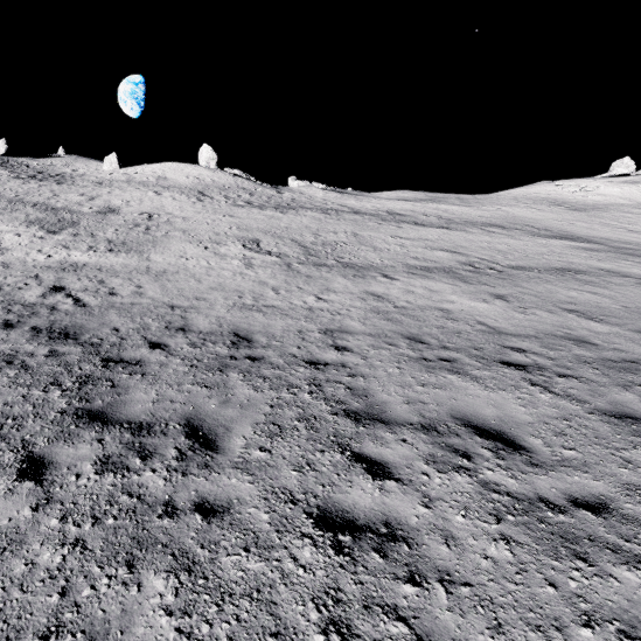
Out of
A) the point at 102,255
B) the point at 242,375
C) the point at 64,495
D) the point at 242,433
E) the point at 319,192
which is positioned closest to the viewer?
the point at 64,495

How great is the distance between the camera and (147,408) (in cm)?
573

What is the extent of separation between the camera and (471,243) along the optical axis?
23649 millimetres

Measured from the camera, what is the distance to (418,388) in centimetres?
673

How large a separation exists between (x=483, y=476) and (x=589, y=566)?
1266mm

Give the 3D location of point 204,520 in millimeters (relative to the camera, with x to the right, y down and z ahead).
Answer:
(-1180, 2036, 3701)

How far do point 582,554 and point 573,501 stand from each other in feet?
2.50

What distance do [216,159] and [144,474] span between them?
53.4 m

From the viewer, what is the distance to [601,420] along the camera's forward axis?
5.82 meters

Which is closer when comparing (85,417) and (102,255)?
(85,417)

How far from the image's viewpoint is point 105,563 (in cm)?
320

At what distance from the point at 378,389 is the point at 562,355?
15.8 ft

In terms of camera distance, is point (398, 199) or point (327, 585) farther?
point (398, 199)

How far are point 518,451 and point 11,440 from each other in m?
6.76

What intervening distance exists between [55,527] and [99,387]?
10.3ft

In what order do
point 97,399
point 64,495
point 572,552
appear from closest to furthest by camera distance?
point 572,552, point 64,495, point 97,399

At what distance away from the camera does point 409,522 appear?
3788 millimetres

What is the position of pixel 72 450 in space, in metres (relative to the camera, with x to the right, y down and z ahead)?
(-3.19, 1.67, 4.67)

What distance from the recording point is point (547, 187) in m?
57.7

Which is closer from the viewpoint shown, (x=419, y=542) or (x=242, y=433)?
(x=419, y=542)

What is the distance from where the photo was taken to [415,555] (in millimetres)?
3422

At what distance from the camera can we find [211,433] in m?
5.14

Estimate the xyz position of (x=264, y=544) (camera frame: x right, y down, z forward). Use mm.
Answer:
(-535, 2132, 3458)
